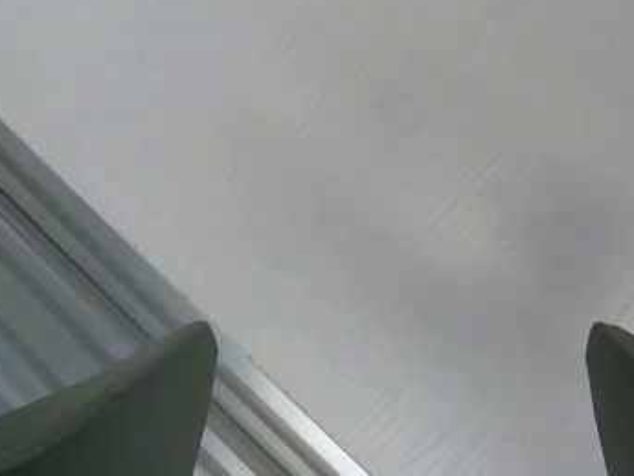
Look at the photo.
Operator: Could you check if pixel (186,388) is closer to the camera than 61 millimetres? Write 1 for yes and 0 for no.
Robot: 0
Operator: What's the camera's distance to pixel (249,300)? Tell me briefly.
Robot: 356 millimetres.
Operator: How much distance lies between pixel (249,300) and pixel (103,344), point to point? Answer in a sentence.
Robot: That's roughly 83 millimetres.
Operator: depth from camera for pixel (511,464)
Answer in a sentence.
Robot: I'd estimate 317 millimetres.
